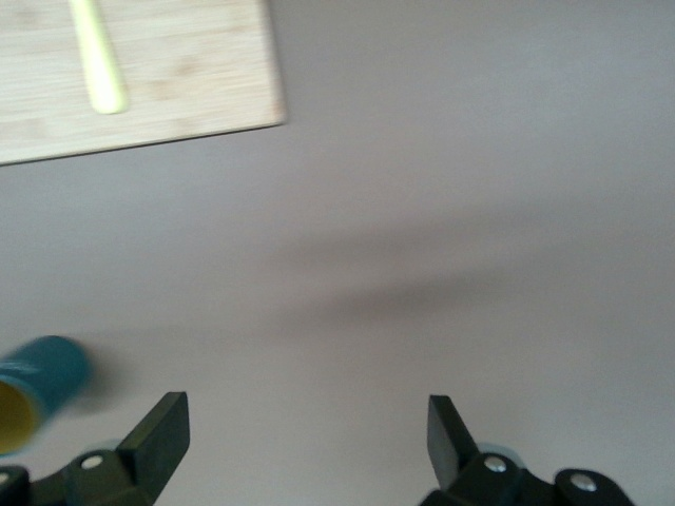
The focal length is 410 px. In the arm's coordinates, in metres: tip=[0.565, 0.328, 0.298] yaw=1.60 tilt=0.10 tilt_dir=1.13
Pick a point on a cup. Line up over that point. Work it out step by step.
Cup: at (36, 385)
Spot straight below the gripper: (303, 265)
Gap right in the image ~ -0.242 m
Gap up in the image ~ -0.084 m
Image right, in the arm's axes = (cos(yaw), sin(yaw)) = (cos(1.60), sin(1.60)) = (-0.029, 1.000)
Image up, in the arm's axes = (-sin(yaw), cos(yaw)) = (-1.000, -0.029)
Move = gap right * image right + gap up * image up = -0.242 * (-0.029, 1.000) + (-0.084) * (-1.000, -0.029) = (0.091, -0.240) m
New position = tip + move = (0.565, 0.328) + (0.091, -0.240) = (0.656, 0.088) m
Length of the move = sqrt(0.091**2 + (-0.240)**2) = 0.257 m
Lined up before moving (within 0.02 m)? 0.257 >= 0.02, so no
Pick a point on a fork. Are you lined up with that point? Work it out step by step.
Fork: at (96, 52)
Spot straight below the gripper: (303, 265)
Gap right in the image ~ -0.190 m
Gap up in the image ~ 0.217 m
Image right, in the arm's axes = (cos(yaw), sin(yaw)) = (cos(1.60), sin(1.60)) = (-0.029, 1.000)
Image up, in the arm's axes = (-sin(yaw), cos(yaw)) = (-1.000, -0.029)
Move = gap right * image right + gap up * image up = -0.190 * (-0.029, 1.000) + 0.217 * (-1.000, -0.029) = (-0.211, -0.196) m
New position = tip + move = (0.565, 0.328) + (-0.211, -0.196) = (0.354, 0.132) m
Length of the move = sqrt((-0.211)**2 + (-0.196)**2) = 0.288 m
Lined up (within 0.02 m)? 0.288 >= 0.02, so no
